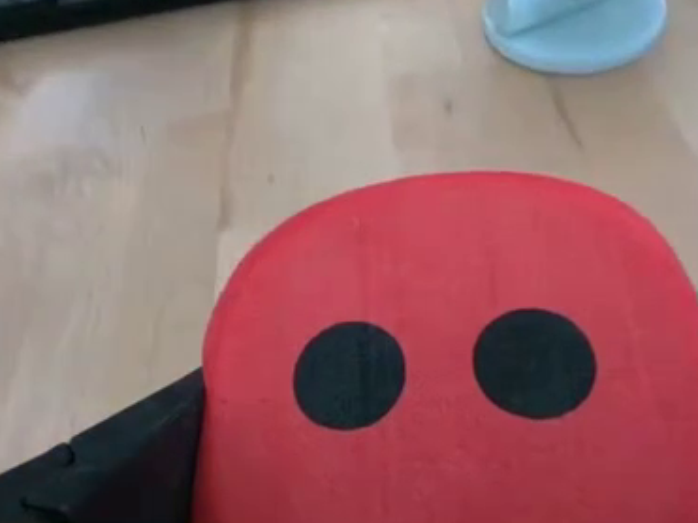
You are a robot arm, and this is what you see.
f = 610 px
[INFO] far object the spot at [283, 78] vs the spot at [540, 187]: The spot at [283, 78]
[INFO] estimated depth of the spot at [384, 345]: 0.089 m
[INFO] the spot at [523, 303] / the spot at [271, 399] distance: 0.039 m
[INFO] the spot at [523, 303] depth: 0.089 m
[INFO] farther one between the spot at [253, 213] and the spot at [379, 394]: The spot at [253, 213]
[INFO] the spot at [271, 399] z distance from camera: 0.088 m
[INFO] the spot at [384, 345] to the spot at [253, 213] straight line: 0.219 m
